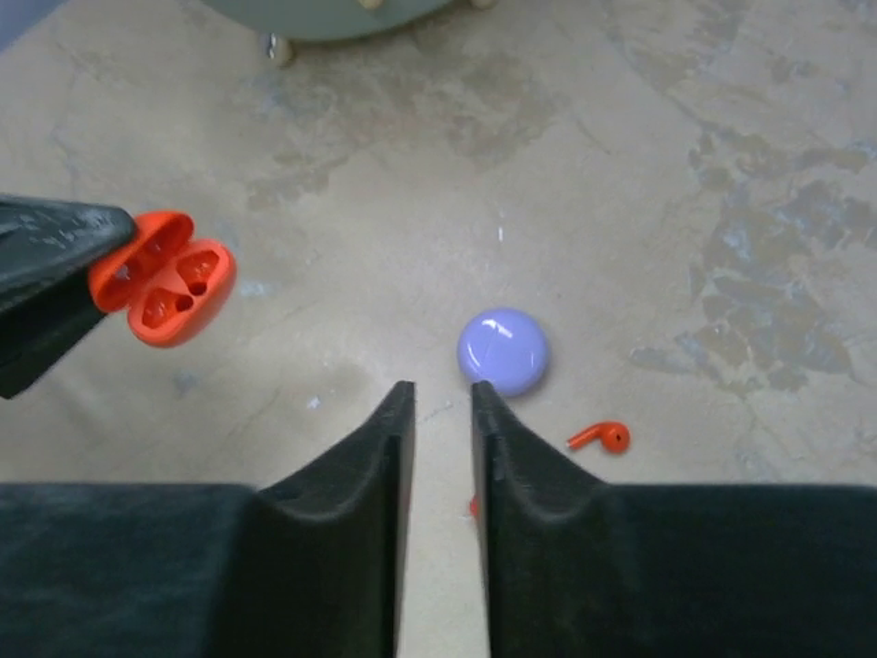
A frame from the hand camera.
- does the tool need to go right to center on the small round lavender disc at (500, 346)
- yes
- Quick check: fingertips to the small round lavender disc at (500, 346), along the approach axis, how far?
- About 97 millimetres.
